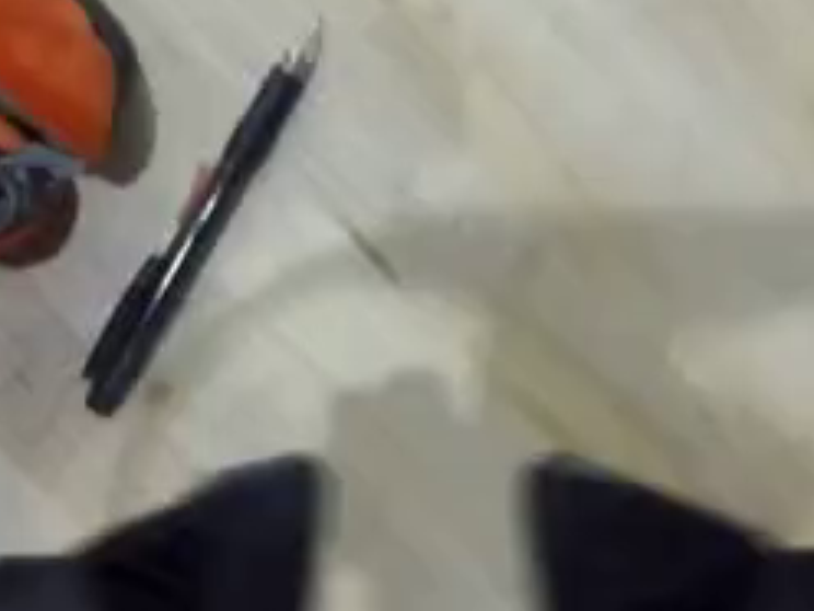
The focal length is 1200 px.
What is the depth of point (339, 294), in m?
0.394
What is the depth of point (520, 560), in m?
0.406
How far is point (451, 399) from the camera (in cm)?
39.9
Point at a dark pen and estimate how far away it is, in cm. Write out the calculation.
Location: (162, 284)
Opposite edges: (90, 408), (300, 44)
Span in pixels = √((300 − 90)² + (408 − 44)²) = 420 px
True span ≈ 13.5 cm
Depth = focal length × true span ÷ span in pixels = 1200 × 13.5 ÷ 420 = 38.6 cm
